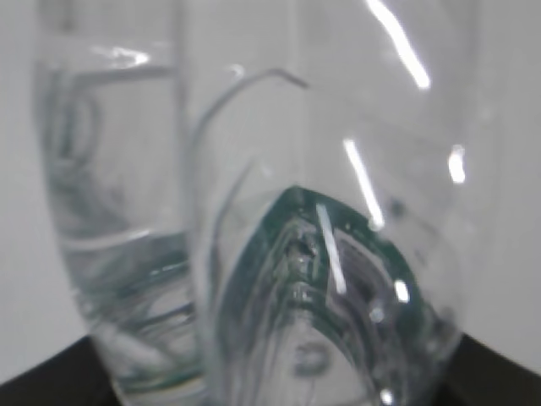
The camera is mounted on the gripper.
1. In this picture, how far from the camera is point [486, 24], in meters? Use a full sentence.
In this image, the depth of point [486, 24] is roughly 0.321 m.
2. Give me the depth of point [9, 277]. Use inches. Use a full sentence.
The distance between the lens and point [9, 277] is 12.6 in.
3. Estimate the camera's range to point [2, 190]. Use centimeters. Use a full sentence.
Point [2, 190] has a depth from the camera of 31.0 cm.
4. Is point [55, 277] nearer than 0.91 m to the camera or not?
Yep.
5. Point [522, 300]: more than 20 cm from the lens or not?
Yep.
